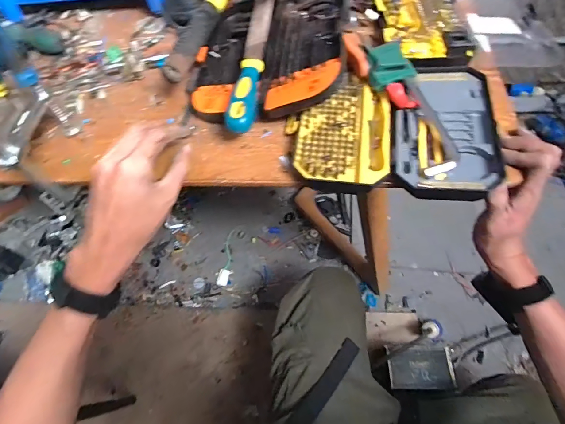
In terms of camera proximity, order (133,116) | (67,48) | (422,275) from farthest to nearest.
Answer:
(422,275), (67,48), (133,116)

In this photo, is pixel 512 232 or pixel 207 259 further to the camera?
pixel 207 259

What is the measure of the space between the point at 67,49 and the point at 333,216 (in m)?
0.895

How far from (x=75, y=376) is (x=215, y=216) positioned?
89.2cm

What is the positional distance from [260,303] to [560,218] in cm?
103.2

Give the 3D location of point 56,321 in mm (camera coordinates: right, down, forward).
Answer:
(-206, 100, 306)

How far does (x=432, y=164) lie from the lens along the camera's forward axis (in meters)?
0.365

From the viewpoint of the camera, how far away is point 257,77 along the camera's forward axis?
412 mm

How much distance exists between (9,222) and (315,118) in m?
1.308

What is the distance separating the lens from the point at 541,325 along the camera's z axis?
1.267 feet

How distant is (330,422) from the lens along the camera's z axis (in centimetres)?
56.3

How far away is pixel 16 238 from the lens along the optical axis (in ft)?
3.826

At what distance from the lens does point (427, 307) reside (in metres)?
1.015

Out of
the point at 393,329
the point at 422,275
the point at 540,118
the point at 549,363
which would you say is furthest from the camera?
the point at 540,118

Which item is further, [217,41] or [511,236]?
[217,41]

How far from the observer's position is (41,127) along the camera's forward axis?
0.449 m

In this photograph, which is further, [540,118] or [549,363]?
[540,118]

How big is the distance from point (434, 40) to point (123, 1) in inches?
21.32

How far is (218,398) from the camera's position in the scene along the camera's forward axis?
903mm

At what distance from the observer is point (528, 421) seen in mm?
647

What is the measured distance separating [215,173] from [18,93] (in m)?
0.231

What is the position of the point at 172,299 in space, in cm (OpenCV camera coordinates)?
(-35.2, 27.9, 107.3)

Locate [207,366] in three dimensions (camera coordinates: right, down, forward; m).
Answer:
(-0.208, 0.425, 0.929)
